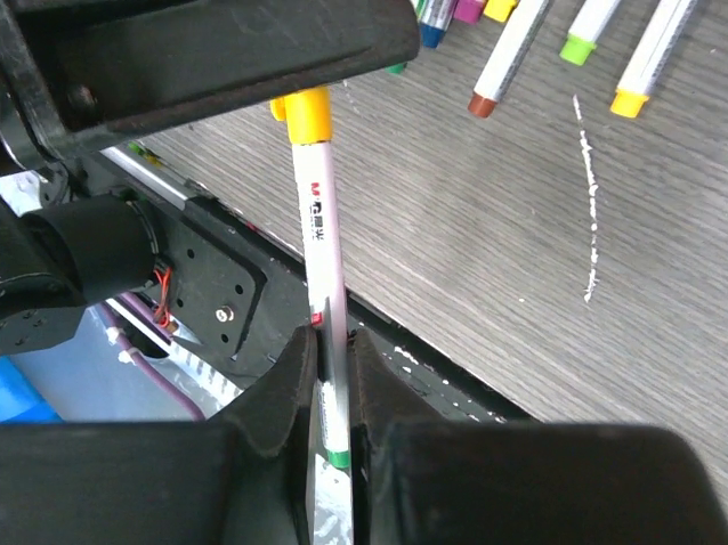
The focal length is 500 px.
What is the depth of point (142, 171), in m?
0.310
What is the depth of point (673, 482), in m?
0.033
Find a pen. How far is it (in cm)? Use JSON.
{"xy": [641, 73], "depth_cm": 15.9}
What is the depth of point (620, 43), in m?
0.166
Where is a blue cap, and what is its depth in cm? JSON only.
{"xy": [434, 34], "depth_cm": 18.9}
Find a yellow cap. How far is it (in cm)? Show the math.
Position in the image: (302, 108)
Opposite edges: (298, 93), (307, 143)
Size in the image = sqrt((307 - 298)^2 + (143 - 93)^2) = 51 px
Real size ≈ 1.1 cm
Depth = focal length * real size / size in the image = 500 * 1.1 / 51 = 10.8 cm
